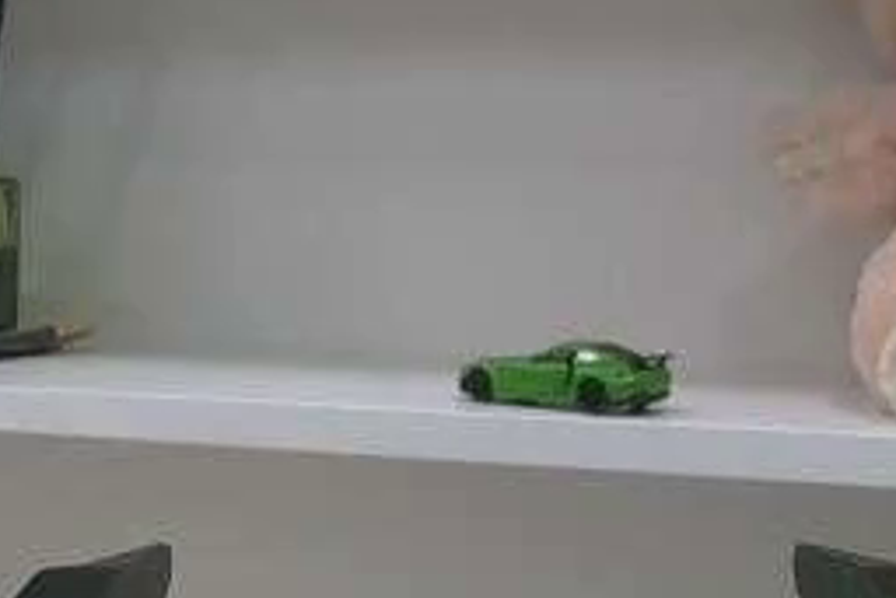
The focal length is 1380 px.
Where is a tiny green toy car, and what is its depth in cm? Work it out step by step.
Position in the image: (575, 375)
Endpoints: (460, 375), (670, 375)
Size in pixels = 670 - 460 = 210 px
Actual size ≈ 8.0 cm
Depth = focal length * actual size / size in pixels = 1380 * 8.0 / 210 = 52.6 cm
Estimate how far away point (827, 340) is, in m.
0.685
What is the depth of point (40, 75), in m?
0.800
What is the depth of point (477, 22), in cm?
73.1
